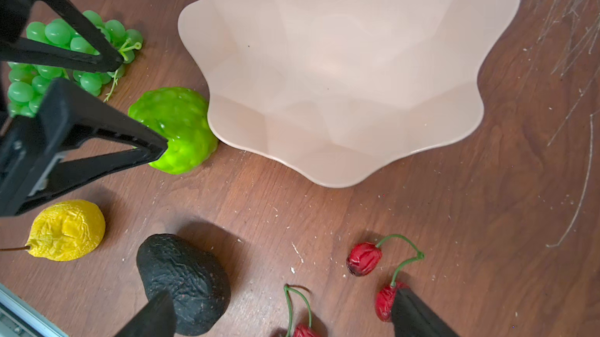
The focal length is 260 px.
left or right from the jaws to the dark avocado: Left.
forward gap from fingertips along the gripper's pointing direction to the dark avocado: 86 mm.
fingertip plane to the fruit bowl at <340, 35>: 224 mm.
fingertip approach offset of the green stem at <381, 242>: 99 mm.
horizontal and vertical gripper correction for the fruit bowl: 61 mm right, 72 mm up.
